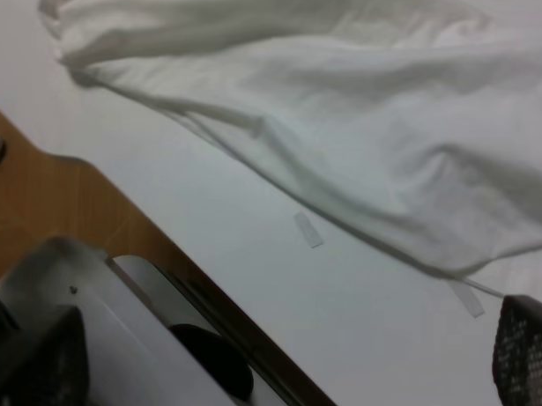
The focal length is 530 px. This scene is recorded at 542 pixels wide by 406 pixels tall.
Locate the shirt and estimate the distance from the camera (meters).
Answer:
[360,106], 0.416 meters

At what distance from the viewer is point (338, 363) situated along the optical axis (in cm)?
38.0

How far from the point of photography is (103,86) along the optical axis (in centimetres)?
49.1

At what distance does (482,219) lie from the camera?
375mm

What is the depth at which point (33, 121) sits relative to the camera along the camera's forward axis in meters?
0.501

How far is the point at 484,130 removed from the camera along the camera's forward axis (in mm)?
390

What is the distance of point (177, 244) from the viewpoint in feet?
1.421

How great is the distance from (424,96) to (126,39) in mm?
254

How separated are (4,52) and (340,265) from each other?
393mm

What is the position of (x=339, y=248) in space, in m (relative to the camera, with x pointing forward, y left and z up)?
(0.399, -0.052, -0.034)

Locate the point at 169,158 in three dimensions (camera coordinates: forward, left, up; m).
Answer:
(0.456, 0.087, 0.039)

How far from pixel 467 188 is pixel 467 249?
0.044m

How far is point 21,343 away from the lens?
0.098 meters

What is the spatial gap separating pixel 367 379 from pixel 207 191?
190mm

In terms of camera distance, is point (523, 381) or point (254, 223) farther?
point (254, 223)

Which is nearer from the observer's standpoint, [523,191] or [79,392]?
[79,392]

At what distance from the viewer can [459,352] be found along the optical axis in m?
0.360
